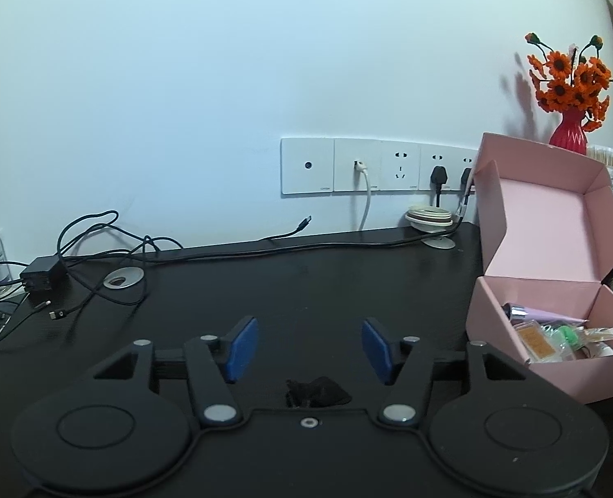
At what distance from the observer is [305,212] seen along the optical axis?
505 mm

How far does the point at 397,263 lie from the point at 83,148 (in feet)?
1.67

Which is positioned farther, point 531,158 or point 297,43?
point 297,43

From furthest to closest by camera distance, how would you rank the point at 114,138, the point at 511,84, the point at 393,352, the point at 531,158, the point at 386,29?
the point at 511,84
the point at 386,29
the point at 114,138
the point at 531,158
the point at 393,352

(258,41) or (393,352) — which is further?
(258,41)

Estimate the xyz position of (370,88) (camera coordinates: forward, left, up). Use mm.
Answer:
(458, -107, 271)

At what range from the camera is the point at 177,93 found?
1.257ft

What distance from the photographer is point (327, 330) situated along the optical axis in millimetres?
277

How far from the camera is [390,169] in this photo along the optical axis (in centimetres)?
51.5

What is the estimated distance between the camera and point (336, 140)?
47.2 cm

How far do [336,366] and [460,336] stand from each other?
128 mm

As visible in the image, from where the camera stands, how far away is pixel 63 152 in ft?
1.16

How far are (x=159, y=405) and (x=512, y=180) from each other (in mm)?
339

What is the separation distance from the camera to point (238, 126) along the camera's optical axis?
42.8 centimetres

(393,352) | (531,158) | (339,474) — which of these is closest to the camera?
(339,474)

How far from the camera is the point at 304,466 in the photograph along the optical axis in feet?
0.15

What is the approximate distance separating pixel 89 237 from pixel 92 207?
52mm

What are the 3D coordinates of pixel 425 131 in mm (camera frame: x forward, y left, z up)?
(513, -223, 220)

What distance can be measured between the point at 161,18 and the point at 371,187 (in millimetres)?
457

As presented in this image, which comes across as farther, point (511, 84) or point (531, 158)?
point (511, 84)

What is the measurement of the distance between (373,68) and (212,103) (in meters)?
0.27

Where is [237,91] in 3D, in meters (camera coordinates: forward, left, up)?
(0.408, 0.103, 0.237)

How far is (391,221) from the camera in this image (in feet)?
1.82
